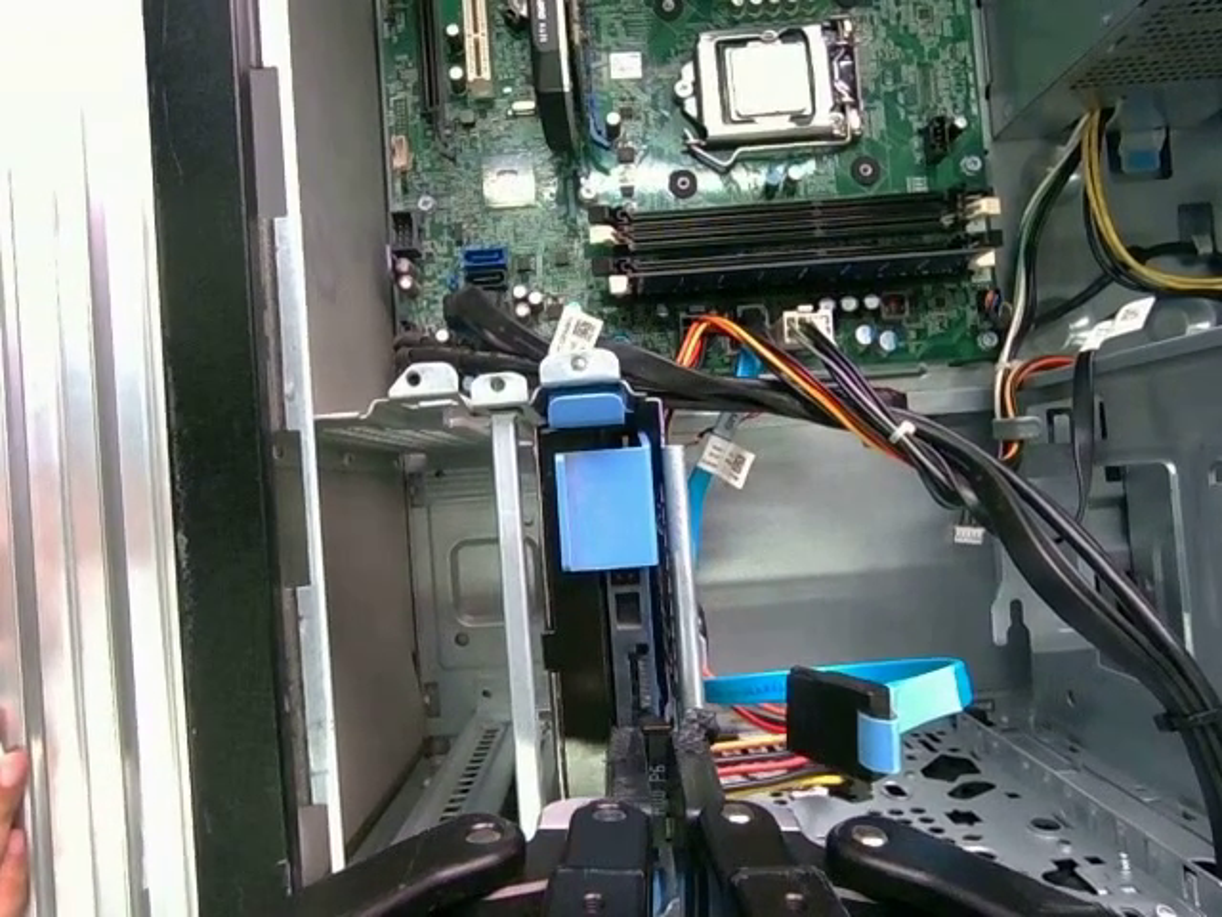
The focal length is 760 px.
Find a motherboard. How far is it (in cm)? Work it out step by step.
Pixel: (770, 163)
Edges: (388, 183), (988, 183)
Span in pixels = 988 − 388 = 600 px
Actual span ≈ 24.5 cm
Distance from the camera = focal length × actual span ÷ span in pixels = 760 × 24.5 ÷ 600 = 31.0 cm
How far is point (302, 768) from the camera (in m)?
0.152
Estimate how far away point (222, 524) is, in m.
0.147
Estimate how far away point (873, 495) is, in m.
0.322
